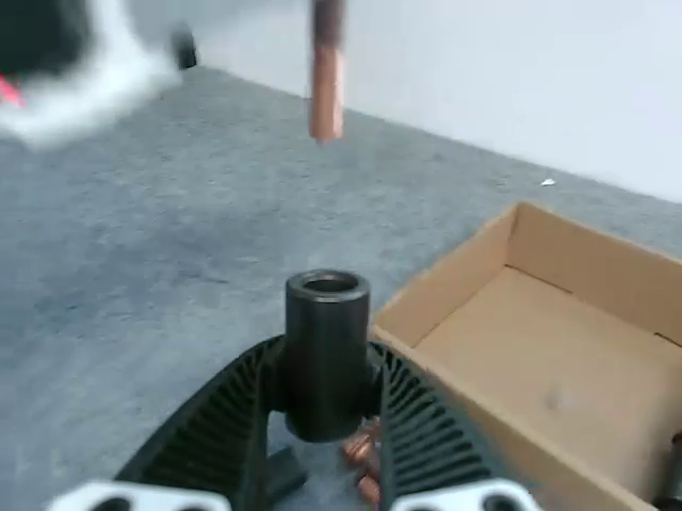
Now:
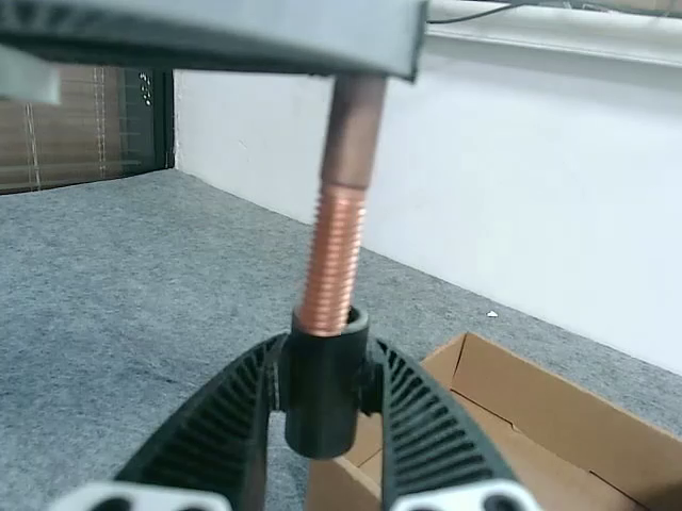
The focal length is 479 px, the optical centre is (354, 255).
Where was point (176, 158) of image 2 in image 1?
[200, 54]
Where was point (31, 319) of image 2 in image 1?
[84, 236]
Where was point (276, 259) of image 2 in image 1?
[313, 148]
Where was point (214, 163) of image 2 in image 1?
[238, 52]
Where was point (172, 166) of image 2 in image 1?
[197, 63]
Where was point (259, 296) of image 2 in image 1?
[300, 188]
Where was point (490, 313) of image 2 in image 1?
[546, 181]
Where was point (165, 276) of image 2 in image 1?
[205, 178]
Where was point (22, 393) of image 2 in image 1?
[85, 305]
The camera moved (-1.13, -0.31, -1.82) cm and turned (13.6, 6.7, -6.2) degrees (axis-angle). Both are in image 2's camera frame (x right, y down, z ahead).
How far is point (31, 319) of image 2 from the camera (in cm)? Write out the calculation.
Same point in image 1: (84, 236)
Lens distortion: small
Corrected for the turn = (84, 236) rotated by (-13.6, -6.7, 6.2) degrees = (-2, 319)
Parallax in x = -2 - 31 = -33 px
Pixels from centre = -2 - 354 = -356 px
Depth = (focal length · move right - pixels from centre · move ahead) / parallax = (479 · (-1.13) - (-356) · (-1.82)) / (-33) = (-541.27 - 647.92) / (-33) = -1189.19 / (-33) = 36.0 cm
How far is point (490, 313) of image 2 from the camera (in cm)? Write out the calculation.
Same point in image 1: (546, 181)
Lens distortion: small
Corrected for the turn = (546, 181) rotated by (-13.6, -6.7, 6.2) degrees = (483, 313)
Parallax in x = 483 - 490 = -7 px, too small to triangulate
Estimated depth ≈ 46.9 cm
